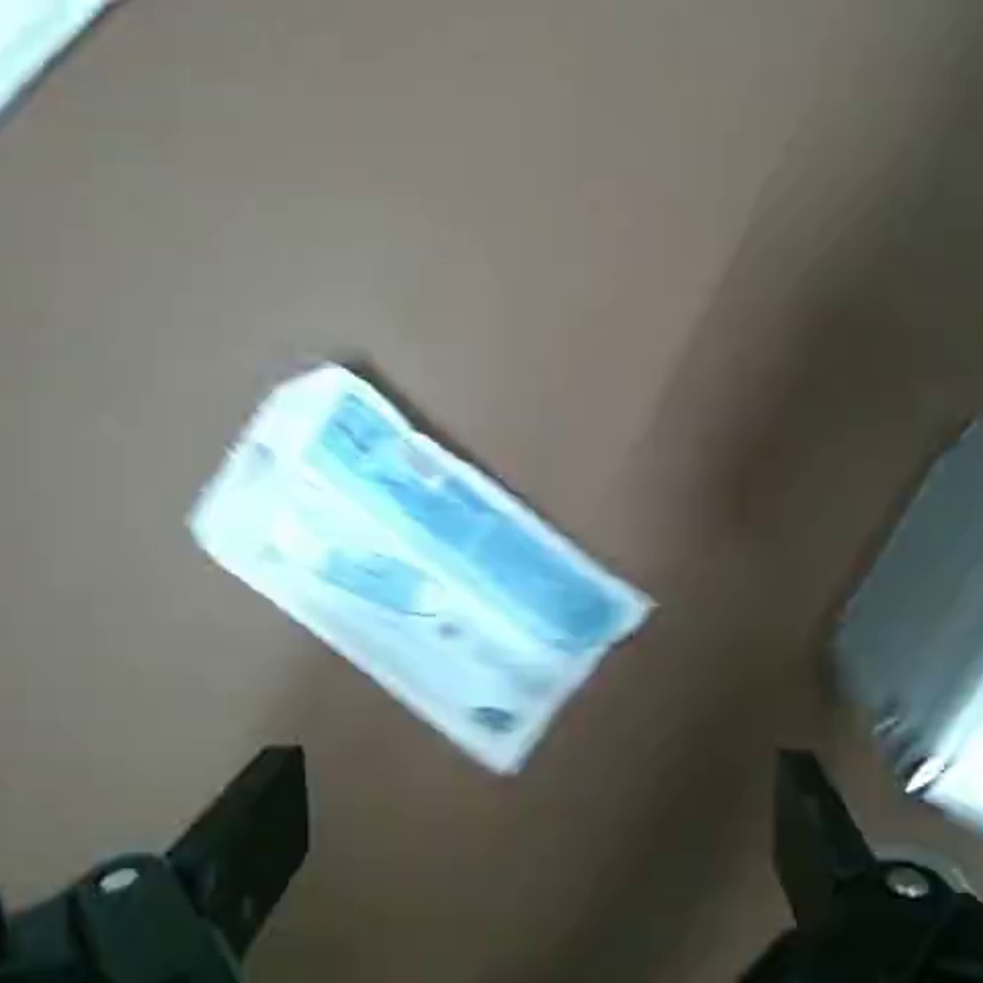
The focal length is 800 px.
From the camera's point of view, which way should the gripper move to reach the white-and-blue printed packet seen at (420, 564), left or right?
Left.
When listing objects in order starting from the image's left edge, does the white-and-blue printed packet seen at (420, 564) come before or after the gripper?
Before.
